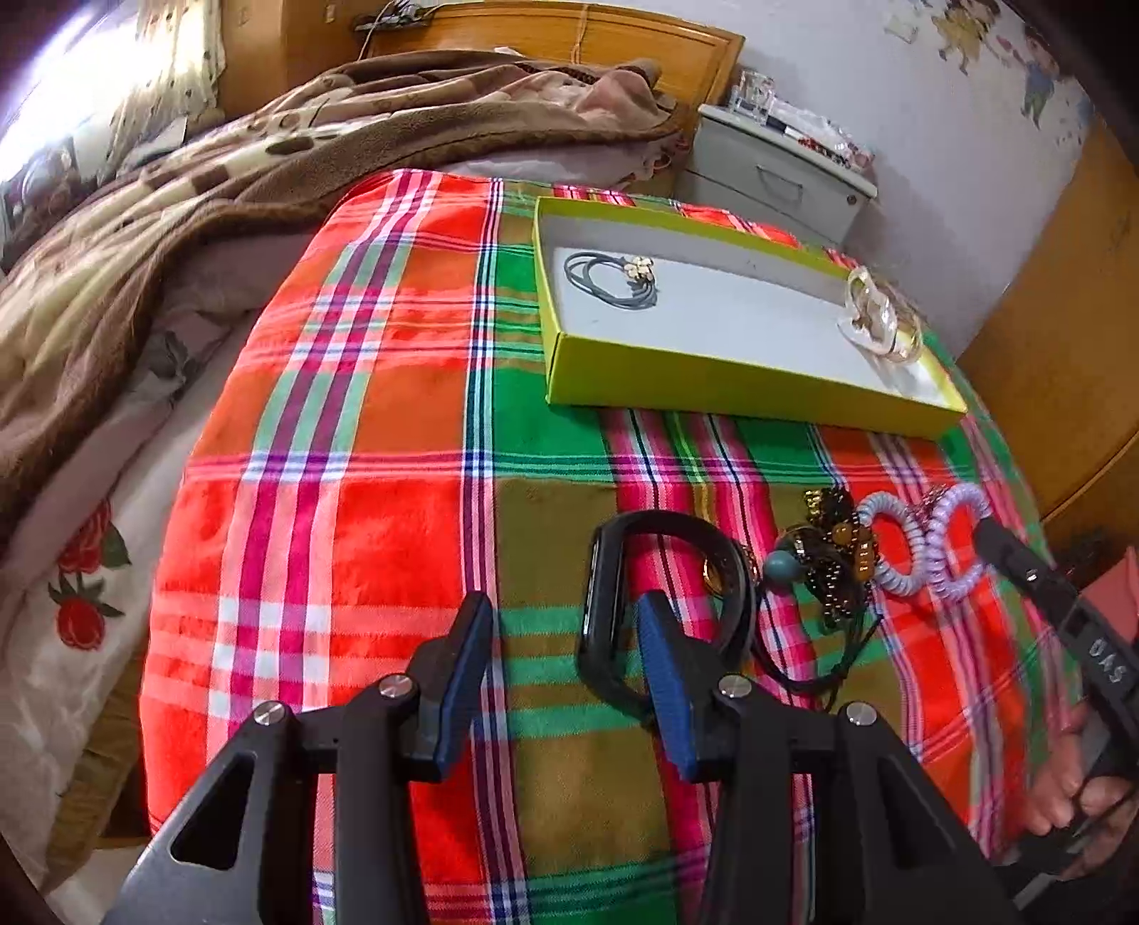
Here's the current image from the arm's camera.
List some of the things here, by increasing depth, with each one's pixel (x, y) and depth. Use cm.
- black hair tie: [816, 556], 14.1 cm
- spiral hair tie: [892, 580], 14.7 cm
- black hair tie: [639, 275], 21.9 cm
- white nightstand: [747, 168], 66.0 cm

